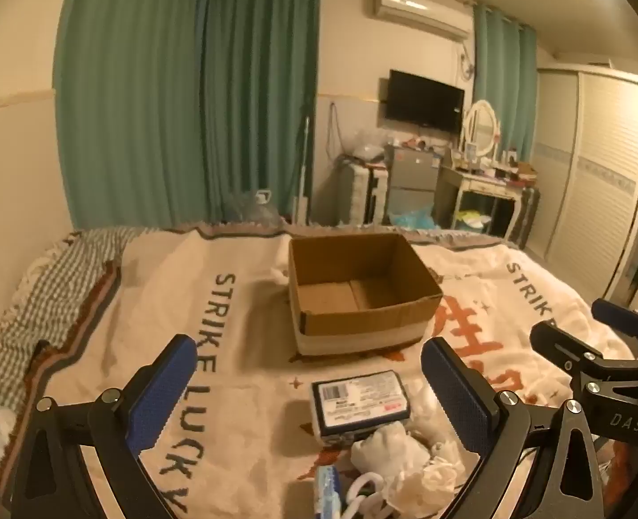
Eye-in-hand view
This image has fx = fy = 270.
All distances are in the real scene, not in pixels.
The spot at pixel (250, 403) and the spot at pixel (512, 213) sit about 259.6 centimeters from each other.
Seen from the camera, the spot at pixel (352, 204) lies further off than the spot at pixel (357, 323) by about 155.2 centimeters.
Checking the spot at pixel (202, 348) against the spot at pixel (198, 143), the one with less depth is the spot at pixel (202, 348).
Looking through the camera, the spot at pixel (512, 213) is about 202.6 centimeters away.
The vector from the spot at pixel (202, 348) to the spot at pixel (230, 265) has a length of 21.5 centimeters.
